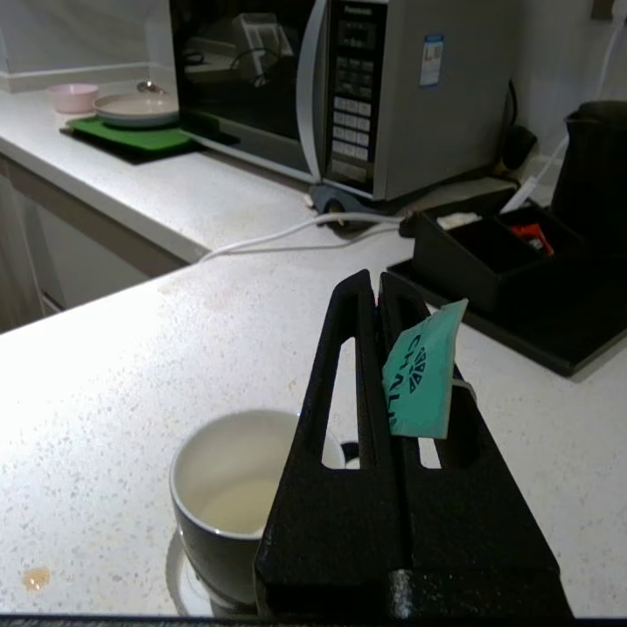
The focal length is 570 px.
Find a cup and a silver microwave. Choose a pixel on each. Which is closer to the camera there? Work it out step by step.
Cup: pixel (230, 460), depth ≈ 33.8 cm
Silver microwave: pixel (343, 90), depth ≈ 76.5 cm
Compare the depths: 33.8 < 76.5
Closer to the camera: cup
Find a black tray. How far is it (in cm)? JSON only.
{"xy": [564, 324], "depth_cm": 59.8}
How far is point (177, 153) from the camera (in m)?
1.053
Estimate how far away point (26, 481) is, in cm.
40.8
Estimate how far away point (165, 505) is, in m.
0.396
